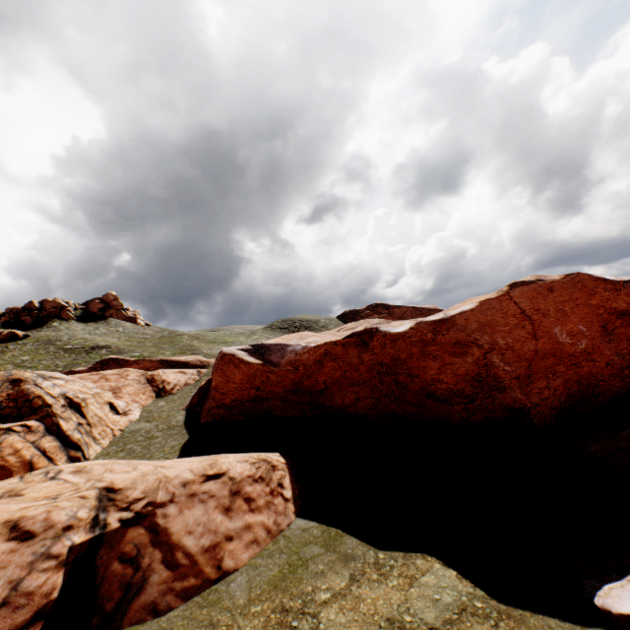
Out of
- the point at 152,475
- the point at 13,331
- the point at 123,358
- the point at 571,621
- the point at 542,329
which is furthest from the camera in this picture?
the point at 13,331

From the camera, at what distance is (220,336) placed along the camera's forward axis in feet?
217

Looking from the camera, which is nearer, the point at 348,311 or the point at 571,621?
the point at 571,621

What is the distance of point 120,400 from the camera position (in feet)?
90.4

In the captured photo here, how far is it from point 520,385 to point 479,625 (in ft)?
40.8

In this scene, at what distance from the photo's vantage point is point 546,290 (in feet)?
59.7

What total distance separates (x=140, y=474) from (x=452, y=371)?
16.1 m

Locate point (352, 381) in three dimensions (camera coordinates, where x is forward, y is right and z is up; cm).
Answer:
(2097, 252, -442)

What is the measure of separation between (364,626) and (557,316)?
17.6 metres

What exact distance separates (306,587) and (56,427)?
1752 centimetres

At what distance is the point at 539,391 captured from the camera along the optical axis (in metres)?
18.2

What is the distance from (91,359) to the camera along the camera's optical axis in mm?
45188

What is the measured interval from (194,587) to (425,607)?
7.22 meters

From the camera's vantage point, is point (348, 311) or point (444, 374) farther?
point (348, 311)

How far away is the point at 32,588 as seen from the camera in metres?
8.34

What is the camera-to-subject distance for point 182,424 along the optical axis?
23766mm

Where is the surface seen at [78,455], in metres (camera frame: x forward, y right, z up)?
(18.77, -14.10, -8.36)

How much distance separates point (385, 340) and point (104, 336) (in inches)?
2371

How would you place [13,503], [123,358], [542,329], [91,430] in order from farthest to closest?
[123,358]
[91,430]
[542,329]
[13,503]

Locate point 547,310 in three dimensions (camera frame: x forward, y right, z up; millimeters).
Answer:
(17812, 13165, 250)

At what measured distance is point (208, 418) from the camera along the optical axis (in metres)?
23.8

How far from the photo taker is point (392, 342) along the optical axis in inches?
745
